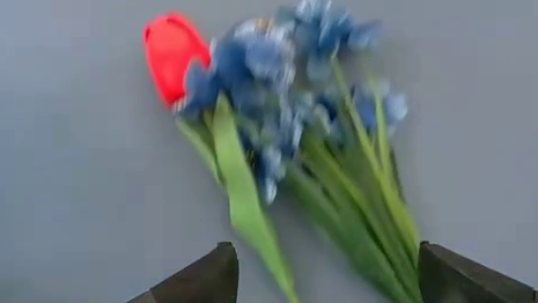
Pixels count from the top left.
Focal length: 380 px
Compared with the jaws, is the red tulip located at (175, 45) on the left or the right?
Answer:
Left
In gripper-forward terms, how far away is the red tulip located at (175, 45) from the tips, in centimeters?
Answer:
Approximately 9.1cm
